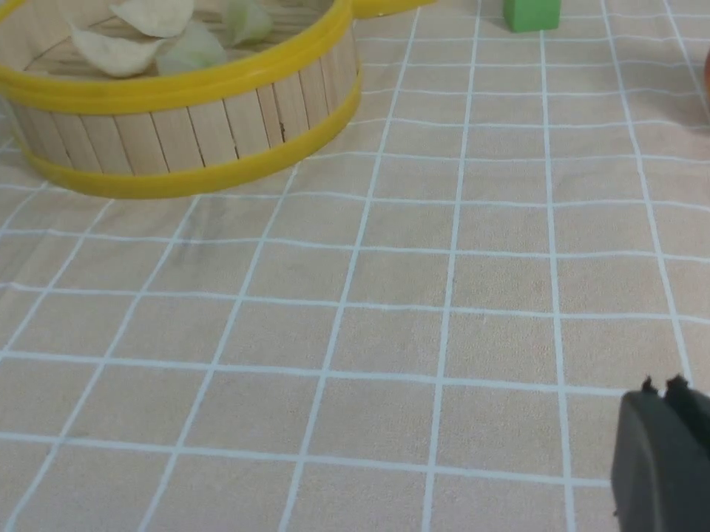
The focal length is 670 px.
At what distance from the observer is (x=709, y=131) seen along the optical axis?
39.1 cm

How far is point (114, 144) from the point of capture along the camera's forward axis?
37.4 cm

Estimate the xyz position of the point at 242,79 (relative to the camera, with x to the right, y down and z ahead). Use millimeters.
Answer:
(-59, -99, 362)

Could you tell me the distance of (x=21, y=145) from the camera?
41.9cm

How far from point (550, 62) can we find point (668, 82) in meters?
0.081

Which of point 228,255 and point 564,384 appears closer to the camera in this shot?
point 564,384

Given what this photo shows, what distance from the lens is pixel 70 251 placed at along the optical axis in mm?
366

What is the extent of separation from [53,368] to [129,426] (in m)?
0.055

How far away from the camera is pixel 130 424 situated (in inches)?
10.91

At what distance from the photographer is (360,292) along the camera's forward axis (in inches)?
12.61

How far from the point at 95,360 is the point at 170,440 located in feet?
0.205

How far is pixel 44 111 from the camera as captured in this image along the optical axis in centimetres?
37.1

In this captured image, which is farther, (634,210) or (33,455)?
(634,210)

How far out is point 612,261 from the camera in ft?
1.038

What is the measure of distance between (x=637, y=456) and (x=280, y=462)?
7.31 inches

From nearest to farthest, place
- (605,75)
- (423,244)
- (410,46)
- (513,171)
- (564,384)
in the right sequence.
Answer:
(564,384) < (423,244) < (513,171) < (605,75) < (410,46)

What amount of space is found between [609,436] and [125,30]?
433 millimetres

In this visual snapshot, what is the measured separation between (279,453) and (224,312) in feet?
0.279

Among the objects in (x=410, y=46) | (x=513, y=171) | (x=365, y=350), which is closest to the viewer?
(x=365, y=350)

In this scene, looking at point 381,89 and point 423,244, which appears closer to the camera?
point 423,244

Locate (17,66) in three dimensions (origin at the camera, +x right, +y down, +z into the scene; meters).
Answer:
(-0.213, -0.126, 0.444)

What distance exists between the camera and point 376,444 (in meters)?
0.257

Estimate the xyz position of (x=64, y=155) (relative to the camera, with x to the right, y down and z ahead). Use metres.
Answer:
(-0.163, -0.062, 0.391)
